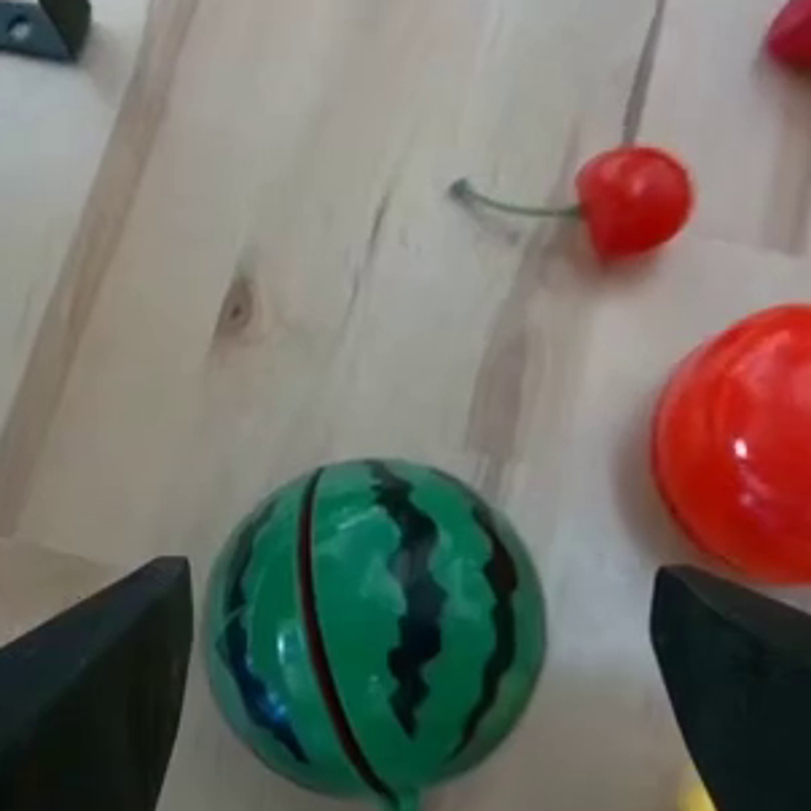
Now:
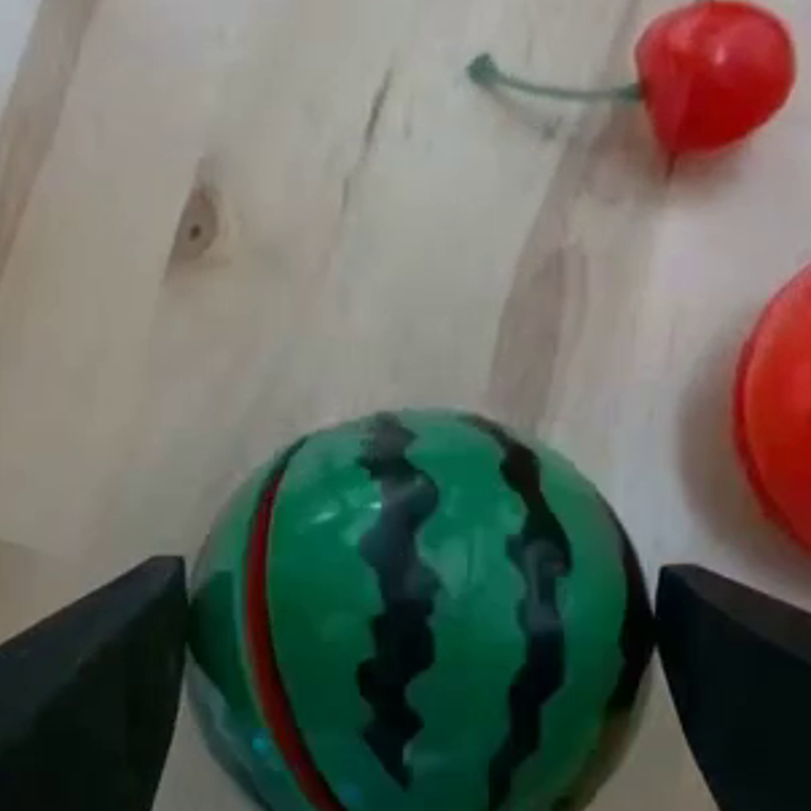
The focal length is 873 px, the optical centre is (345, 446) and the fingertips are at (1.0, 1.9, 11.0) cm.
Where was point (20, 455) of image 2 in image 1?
[90, 487]
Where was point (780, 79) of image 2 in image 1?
[681, 207]
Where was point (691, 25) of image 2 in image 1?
[617, 164]
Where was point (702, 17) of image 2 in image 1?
[624, 159]
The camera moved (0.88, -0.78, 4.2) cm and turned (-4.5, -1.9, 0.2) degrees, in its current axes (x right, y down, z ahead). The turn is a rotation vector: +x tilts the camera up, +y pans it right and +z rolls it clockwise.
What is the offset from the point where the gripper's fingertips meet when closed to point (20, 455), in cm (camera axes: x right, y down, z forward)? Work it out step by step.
Match in image 1: (90, 487)
Lens distortion: small
Without the rotation = (90, 487) rotated by (4.5, 1.9, -0.2) degrees = (121, 419)
Parallax in x = 121 - 20 = 101 px
Pixels from centre = 121 - 345 = -224 px
Depth = (focal length · move right - pixels from centre · move ahead) / parallax = (873 · 0.88 - (-224) · 4.2) / 101 = (768.24 - (-940.8)) / 101 = 1709.04 / 101 = 16.9 cm
Right of the camera = (x - centre x) · depth / focal length = (20 - 345) · 16.9 / 873 = -6.3 cm
Down from the camera = (y - centre y) · depth / focal length = (455 - 446) · 16.9 / 873 = 0.2 cm
Offset = (right, down, depth) - fingertips = (-6.3, 0.2, 16.9) - (1.0, 1.9, 11.0) = (-7.3, -1.7, 5.9) cm
If I closed now, would that point be between the fingertips? no
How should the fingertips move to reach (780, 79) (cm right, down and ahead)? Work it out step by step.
Match in image 1: (681, 207)
Lens distortion: small
Without the rotation = (681, 207) rotated by (4.5, 1.9, -0.2) degrees = (723, 126)
Parallax in x = 723 - 780 = -57 px
Pixels from centre = 723 - 345 = 378 px
Depth = (focal length · move right - pixels from centre · move ahead) / parallax = (873 · 0.88 - 378 · 4.2) / (-57) = (768.24 - 1587.6) / (-57) = -819.36 / (-57) = 14.4 cm
Right of the camera = (x - centre x) · depth / focal length = (780 - 345) · 14.4 / 873 = 7.2 cm
Down from the camera = (y - centre y) · depth / focal length = (79 - 446) · 14.4 / 873 = -6.1 cm
Offset = (right, down, depth) - fingertips = (7.2, -6.1, 14.4) - (1.0, 1.9, 11.0) = (6.2, -8.0, 3.4) cm
If I closed now, would that point be between the fingertips? no
